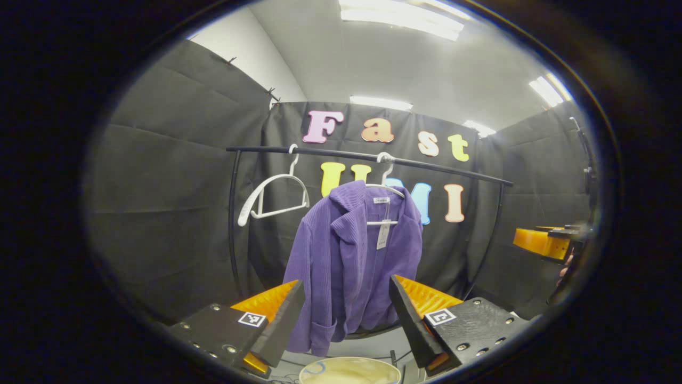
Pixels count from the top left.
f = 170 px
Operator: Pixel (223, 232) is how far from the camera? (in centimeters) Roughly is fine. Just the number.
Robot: 84
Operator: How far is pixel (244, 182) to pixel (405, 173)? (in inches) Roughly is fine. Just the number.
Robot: 44
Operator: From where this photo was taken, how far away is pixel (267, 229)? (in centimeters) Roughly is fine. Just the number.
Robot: 103
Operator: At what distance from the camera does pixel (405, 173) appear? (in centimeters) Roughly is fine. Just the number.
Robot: 110
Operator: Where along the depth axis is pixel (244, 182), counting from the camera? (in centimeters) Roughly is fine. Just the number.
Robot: 105
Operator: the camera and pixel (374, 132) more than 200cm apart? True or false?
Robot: False
